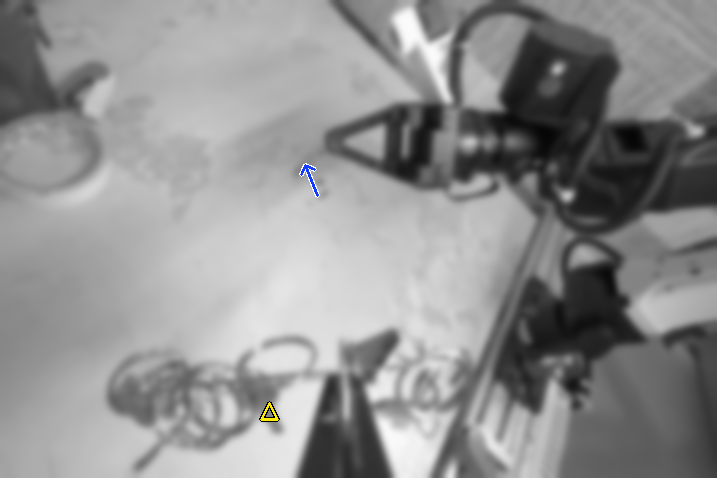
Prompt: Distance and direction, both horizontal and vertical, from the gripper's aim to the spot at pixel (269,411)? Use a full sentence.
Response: The gripper is lined up with the spot at pixel (269,411) once it moves 6.5 cm left and 21.7 cm down.

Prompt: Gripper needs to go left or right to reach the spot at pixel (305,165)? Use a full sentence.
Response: The side of the gripper that the spot at pixel (305,165) is on is the left.

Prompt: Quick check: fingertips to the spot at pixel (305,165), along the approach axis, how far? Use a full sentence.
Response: Moving straight along its axis, the tool tip reaches the level of the spot at pixel (305,165) after 36.6 cm.

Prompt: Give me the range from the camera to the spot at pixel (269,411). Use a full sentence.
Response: The range from the camera to the spot at pixel (269,411) is 30.9 cm.

